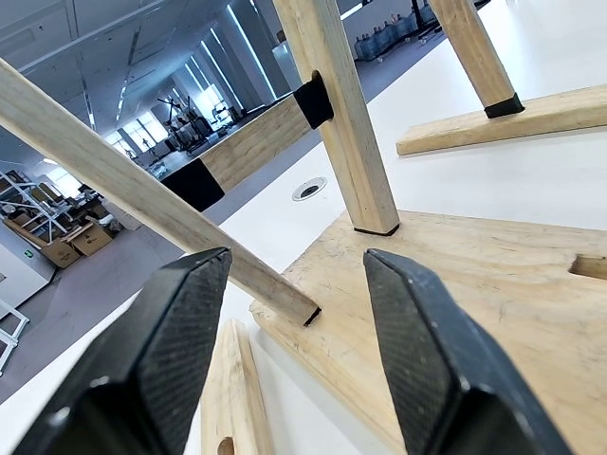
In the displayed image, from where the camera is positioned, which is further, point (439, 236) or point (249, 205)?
point (249, 205)

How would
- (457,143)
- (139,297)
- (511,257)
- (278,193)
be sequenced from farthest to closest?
(278,193)
(457,143)
(511,257)
(139,297)

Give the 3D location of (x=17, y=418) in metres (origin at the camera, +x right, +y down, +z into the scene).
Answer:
(-0.335, 0.207, 0.326)

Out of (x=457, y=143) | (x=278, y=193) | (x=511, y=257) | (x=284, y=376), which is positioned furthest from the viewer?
(x=278, y=193)

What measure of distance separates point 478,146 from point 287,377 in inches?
11.38

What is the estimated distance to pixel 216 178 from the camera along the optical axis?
0.16 metres

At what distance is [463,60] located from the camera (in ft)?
0.88

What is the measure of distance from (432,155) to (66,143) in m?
0.33

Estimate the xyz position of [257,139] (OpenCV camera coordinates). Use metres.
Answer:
(-0.026, -0.059, 0.166)

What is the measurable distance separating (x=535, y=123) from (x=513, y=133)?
0.02m

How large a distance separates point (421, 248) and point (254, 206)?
0.35 m

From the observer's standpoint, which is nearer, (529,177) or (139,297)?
(139,297)

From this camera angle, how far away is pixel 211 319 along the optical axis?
0.09 metres

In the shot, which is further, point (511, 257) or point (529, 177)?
point (529, 177)

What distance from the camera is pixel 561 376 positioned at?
0.10m

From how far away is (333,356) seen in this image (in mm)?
157

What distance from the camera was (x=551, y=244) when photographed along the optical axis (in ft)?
0.47

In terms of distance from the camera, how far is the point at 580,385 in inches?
3.85

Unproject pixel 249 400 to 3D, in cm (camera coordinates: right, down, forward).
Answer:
(-3.2, 9.4, 17.1)

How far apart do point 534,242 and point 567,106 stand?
17.5 centimetres

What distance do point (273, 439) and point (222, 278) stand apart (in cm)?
12.3

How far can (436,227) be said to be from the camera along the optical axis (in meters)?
0.20

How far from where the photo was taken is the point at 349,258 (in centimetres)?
21.7
